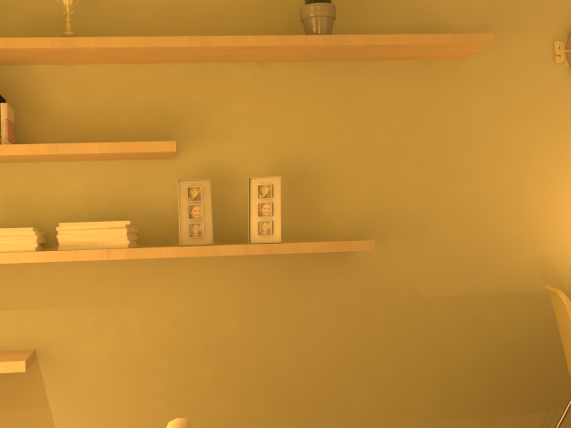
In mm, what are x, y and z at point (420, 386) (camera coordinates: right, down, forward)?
(564, 727, 3494)

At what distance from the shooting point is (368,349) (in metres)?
3.46

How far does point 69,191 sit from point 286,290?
3.25 feet

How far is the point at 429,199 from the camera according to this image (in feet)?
11.6

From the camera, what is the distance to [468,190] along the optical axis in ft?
11.7

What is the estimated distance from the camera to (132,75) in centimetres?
331

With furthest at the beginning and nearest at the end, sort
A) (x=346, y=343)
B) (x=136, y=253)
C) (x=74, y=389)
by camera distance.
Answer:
(x=346, y=343), (x=74, y=389), (x=136, y=253)

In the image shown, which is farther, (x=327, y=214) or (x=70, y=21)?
(x=327, y=214)

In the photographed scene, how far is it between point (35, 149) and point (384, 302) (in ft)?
5.16

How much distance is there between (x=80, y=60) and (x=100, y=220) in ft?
2.14

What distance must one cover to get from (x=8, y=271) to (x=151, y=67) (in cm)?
102

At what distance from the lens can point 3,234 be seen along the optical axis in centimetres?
293

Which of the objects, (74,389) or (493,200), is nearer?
(74,389)

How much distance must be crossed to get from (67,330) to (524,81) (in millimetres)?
2219

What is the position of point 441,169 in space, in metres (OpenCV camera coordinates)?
(0.67, -0.19, 3.54)

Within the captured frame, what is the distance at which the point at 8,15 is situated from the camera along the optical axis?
3.22m

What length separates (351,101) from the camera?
3.47 m

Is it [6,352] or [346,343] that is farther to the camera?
[346,343]

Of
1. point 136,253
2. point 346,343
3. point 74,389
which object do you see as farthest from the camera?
point 346,343

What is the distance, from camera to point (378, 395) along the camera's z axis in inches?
136

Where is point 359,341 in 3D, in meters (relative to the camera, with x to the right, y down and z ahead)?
(0.31, 0.54, 3.45)

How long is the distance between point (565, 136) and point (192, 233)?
5.59 ft

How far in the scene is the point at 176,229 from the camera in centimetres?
332
